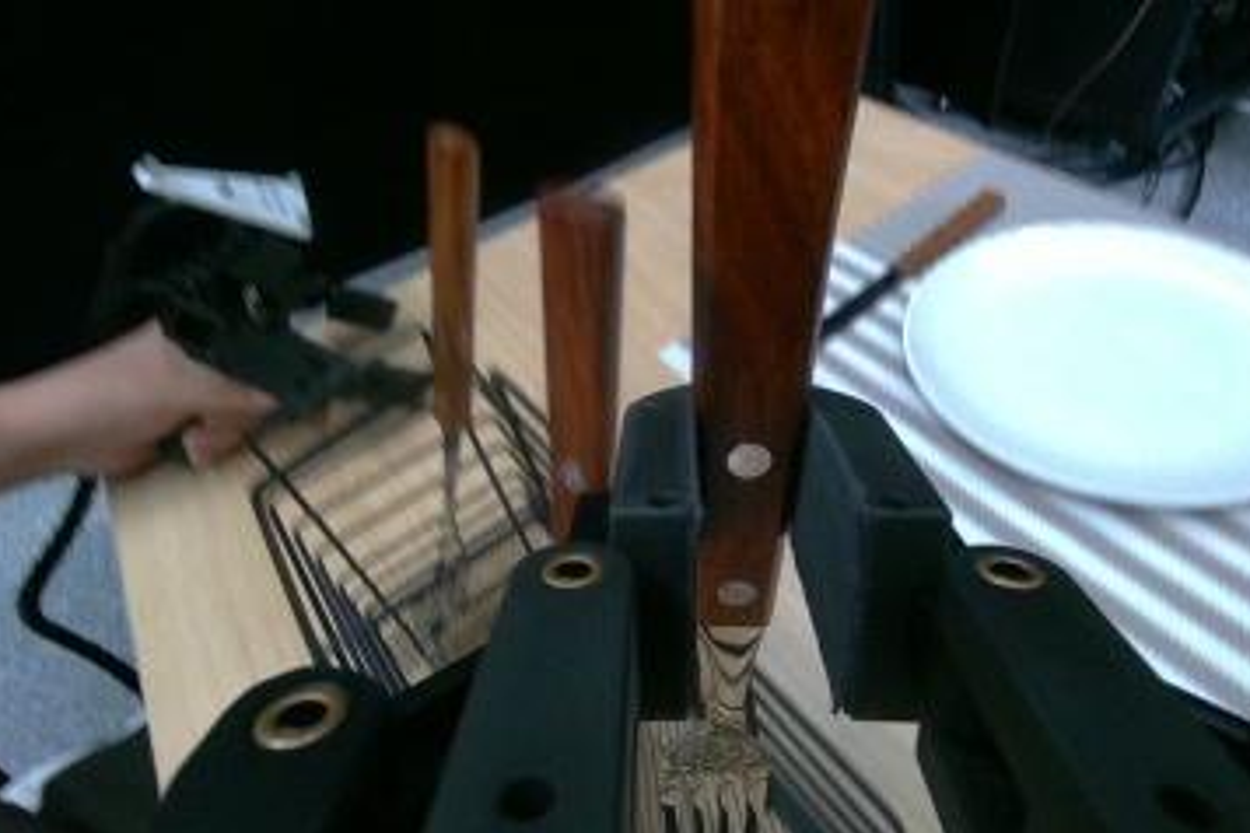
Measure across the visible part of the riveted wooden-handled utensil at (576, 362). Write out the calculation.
Real size ~ 1.4 cm
Opposite edges: (547, 364), (617, 361)
Apparent size = sqrt((617 - 547)**2 + (364 - 361)**2) = 70 px
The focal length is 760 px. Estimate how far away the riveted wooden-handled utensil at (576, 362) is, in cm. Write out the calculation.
Depth = focal length * real size / apparent size = 760 * 1.4 / 70 = 15.2 cm
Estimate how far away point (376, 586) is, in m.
0.36
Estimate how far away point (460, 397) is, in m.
0.26
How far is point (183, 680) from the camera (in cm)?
33.6
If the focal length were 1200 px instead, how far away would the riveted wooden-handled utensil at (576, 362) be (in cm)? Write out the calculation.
Depth = focal length * real size / apparent size = 1200 * 1.4 / 70 = 24.0 cm
